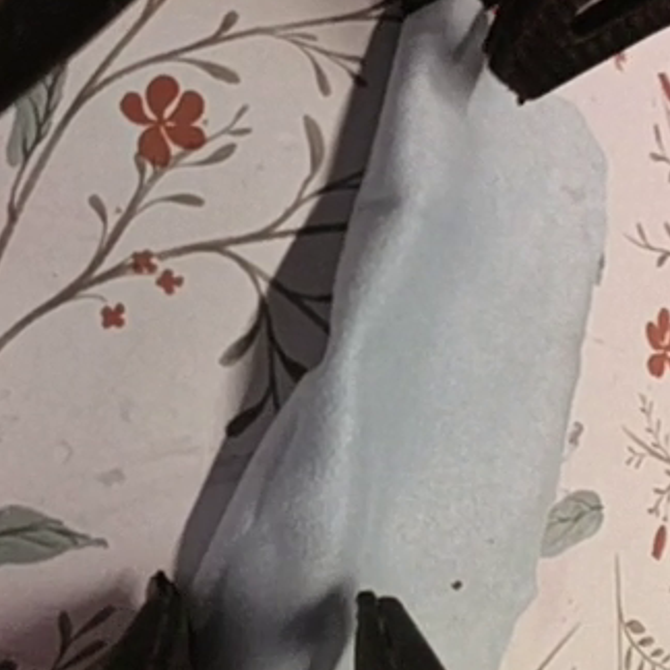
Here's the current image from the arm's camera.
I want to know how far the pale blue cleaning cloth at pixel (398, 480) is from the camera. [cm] 11.2cm
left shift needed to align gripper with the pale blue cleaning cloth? nope
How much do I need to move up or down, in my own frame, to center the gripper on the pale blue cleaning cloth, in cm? 0.8cm up
